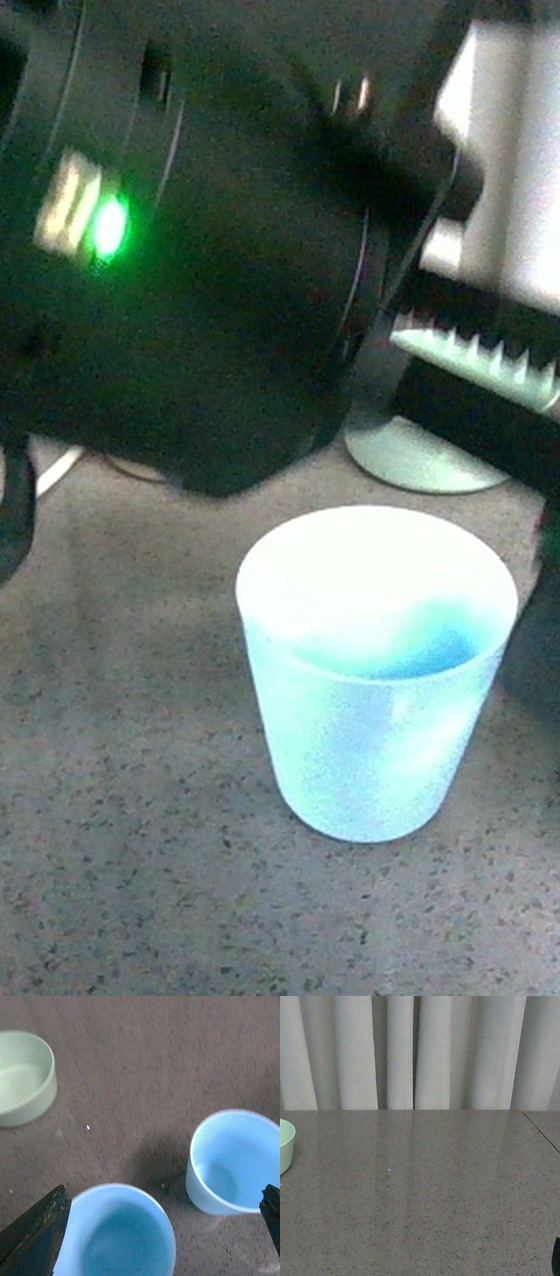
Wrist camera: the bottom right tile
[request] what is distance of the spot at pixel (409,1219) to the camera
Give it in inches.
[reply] about 13.8 in
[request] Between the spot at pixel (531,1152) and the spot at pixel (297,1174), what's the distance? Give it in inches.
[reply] about 12.4 in
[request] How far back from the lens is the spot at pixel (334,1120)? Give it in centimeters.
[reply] about 57.1 cm
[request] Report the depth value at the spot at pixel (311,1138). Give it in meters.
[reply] about 0.509 m
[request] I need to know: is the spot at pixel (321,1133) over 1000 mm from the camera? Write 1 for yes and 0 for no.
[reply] 0
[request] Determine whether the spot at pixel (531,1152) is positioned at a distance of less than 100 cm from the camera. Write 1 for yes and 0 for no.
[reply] 1
